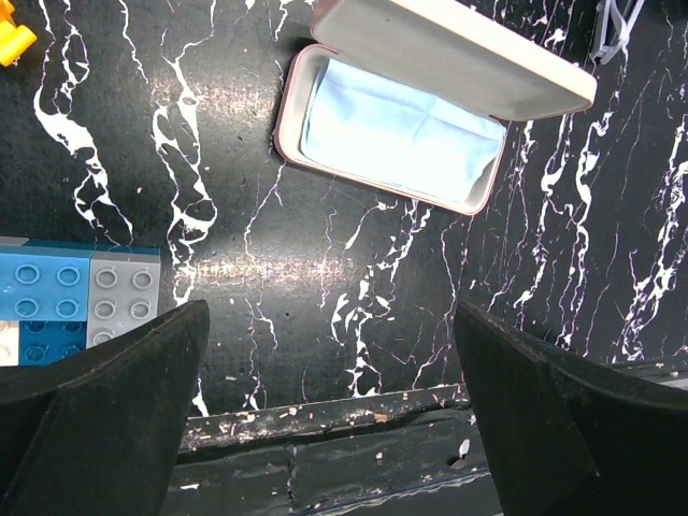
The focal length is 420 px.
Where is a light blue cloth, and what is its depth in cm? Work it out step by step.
Location: (373, 128)
Edge pixels: (383, 181), (415, 90)
Apparent size = sqrt((415 - 383)^2 + (181 - 90)^2) = 96 px
Real size ≈ 6.0 cm
Depth = focal length * real size / apparent size = 420 * 6.0 / 96 = 26.2 cm
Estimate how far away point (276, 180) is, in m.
0.26
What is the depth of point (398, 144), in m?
0.28
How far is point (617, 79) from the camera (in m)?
0.35
